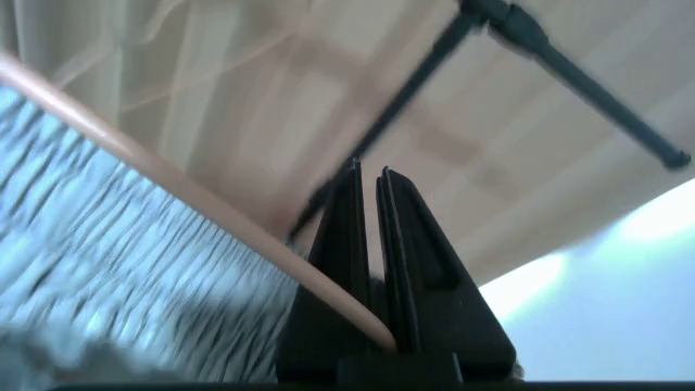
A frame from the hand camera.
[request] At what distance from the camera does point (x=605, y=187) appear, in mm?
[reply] about 841 millimeters
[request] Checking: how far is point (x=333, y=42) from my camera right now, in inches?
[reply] about 25.5 inches
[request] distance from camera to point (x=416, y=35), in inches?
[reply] about 24.5 inches
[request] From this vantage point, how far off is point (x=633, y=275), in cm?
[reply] about 76.4 centimeters
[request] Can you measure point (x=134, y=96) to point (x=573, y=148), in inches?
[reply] about 38.9 inches
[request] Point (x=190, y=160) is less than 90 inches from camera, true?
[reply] yes
